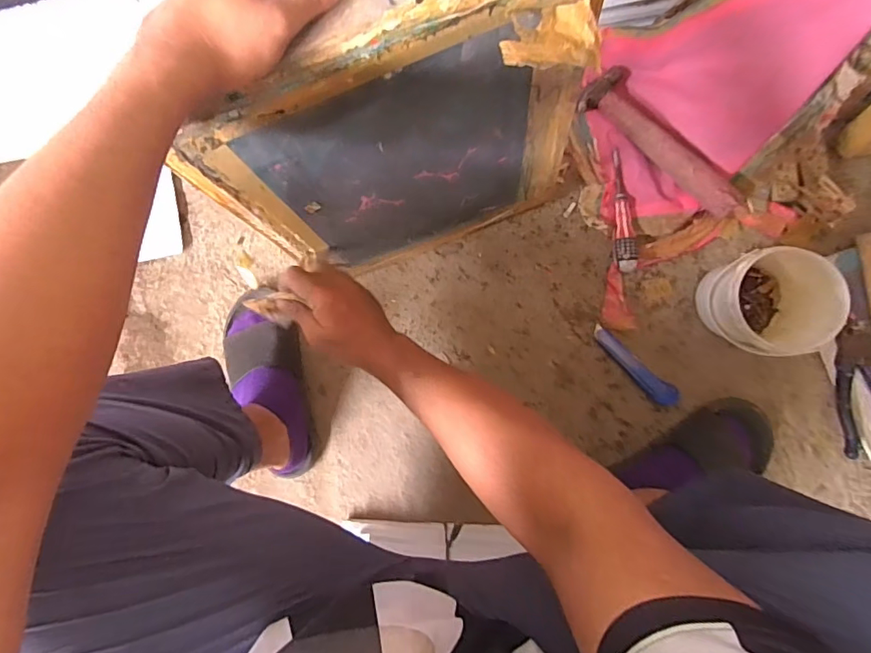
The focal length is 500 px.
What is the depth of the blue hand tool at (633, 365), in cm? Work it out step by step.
Opposite edges: (594, 334), (677, 405)
Physical size across the view ≈ 15.7 cm
Apparent size = √((677 - 594)² + (405 - 334)²) = 109 px
Distance from the camera = focal length · physical size / apparent size = 500 · 15.7 / 109 = 72.0 cm
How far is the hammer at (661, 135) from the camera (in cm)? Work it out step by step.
Opposite edges: (591, 82), (747, 211)
Physical size across the view ≈ 28.6 cm
Apparent size = √((747 - 591)² + (211 - 82)²) = 202 px
Distance from the camera = focal length · physical size / apparent size = 500 · 28.6 / 202 = 70.8 cm
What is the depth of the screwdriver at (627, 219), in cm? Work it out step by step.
Opposite edges: (617, 152), (618, 268)
Physical size across the view ≈ 16.4 cm
Apparent size = √((618 - 617)² + (268 - 152)²) = 116 px
Distance from the camera = focal length · physical size / apparent size = 500 · 16.4 / 116 = 70.7 cm
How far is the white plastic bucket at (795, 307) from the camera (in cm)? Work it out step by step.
Opposite edges: (694, 301), (850, 301)
Physical size across the view ≈ 20.5 cm
Apparent size = 850 - 694 = 156 px
Distance from the camera = focal length · physical size / apparent size = 500 · 20.5 / 156 = 65.7 cm
